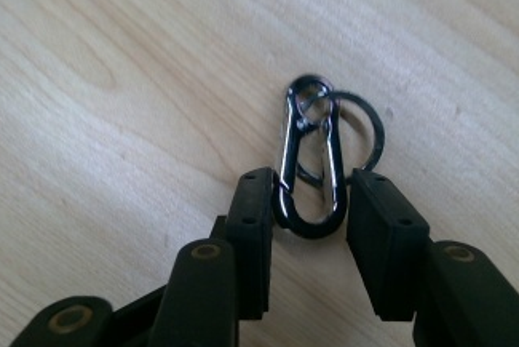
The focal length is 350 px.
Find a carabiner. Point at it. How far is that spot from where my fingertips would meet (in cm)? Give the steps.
Where the fingertips would meet: at (309, 205), depth: about 11.2 cm
Carabiner: at (301, 127), depth: about 9.5 cm
Forward = object depth - fingertip depth = 9.5 - 11.2 = -1.7 cm
Right of the fingertips: about -0.4 cm
Down from the fingertips: about -2.2 cm
Straight-line distance = sqrt(forward^2 + right^2 + down^2) = sqrt((-1.7)^2 + (-0.4)^2 + (-2.2)^2) = 2.8 cm
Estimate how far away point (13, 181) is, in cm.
11.0
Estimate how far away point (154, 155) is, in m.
0.111
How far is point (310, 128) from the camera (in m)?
0.096
